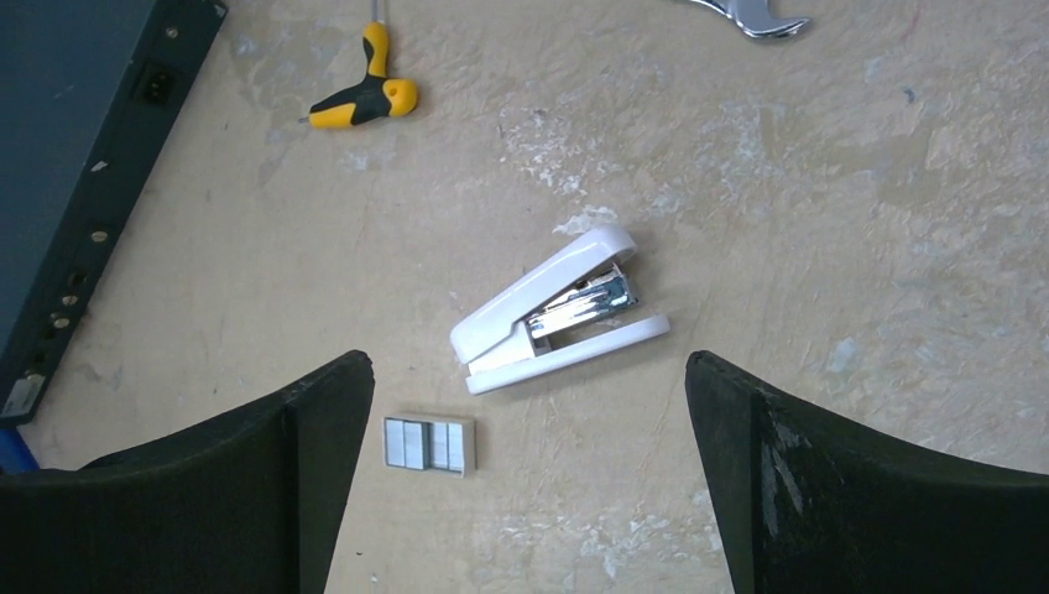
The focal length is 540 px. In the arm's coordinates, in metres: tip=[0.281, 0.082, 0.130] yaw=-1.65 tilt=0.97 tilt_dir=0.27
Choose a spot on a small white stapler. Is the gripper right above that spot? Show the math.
Small white stapler: at (573, 291)
Where the gripper would land: (626, 339)
Gap right in the image ≈ -0.027 m
Gap up in the image ≈ 0.021 m
Image right, in the arm's axes = (cos(yaw), sin(yaw)) = (cos(-1.65), sin(-1.65)) = (-0.079, -0.997)
Image up, in the arm's axes = (-sin(yaw), cos(yaw)) = (0.997, -0.079)
Move = gap right * image right + gap up * image up = -0.027 * (-0.079, -0.997) + 0.021 * (0.997, -0.079) = (0.023, 0.025) m
Target = tip + move = (0.281, 0.082) + (0.023, 0.025) = (0.304, 0.107) m
Length of the move = sqrt(0.023^2 + 0.025^2) = 0.034 m
Lined up (within 0.02 m)? 0.034 >= 0.02, so no
